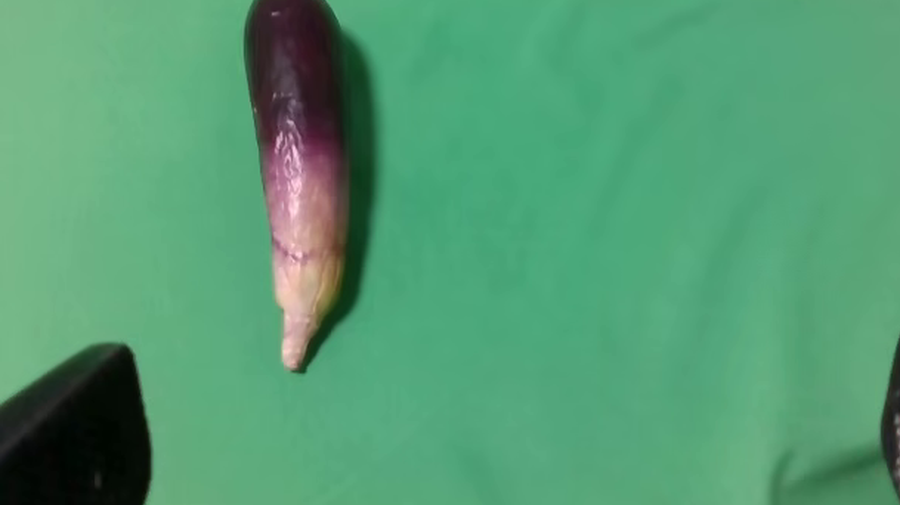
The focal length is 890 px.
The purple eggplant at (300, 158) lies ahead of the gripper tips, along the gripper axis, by 22.5 centimetres.
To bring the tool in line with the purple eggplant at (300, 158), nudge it left.
